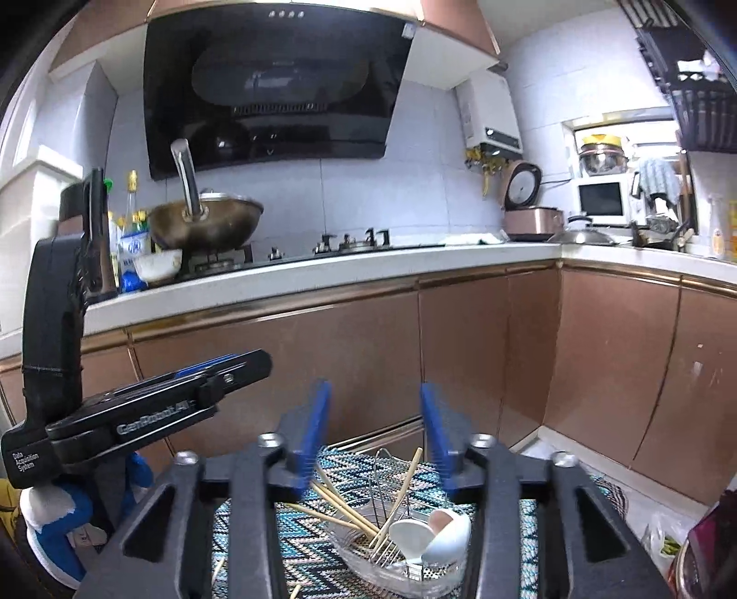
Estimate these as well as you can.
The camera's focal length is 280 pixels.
Tell me if the spot at (511, 460) is nearer to the camera than 10 centimetres. Yes
Tell me if the spot at (459, 125) is nearer to the camera than 200 centimetres. Yes
Tell me if the spot at (498, 219) is nearer to the camera than 80 centimetres. No
Tell me if the spot at (395, 226) is nearer to the camera than 200 centimetres. Yes
Tell me if the spot at (557, 256) is nearer to the camera than 50 centimetres. No
Tell me if the spot at (424, 280) is nearer to the camera than 40 centimetres. No
What's the range from the camera to the spot at (536, 262)? Tell me briefly. Close to 74.3 centimetres.
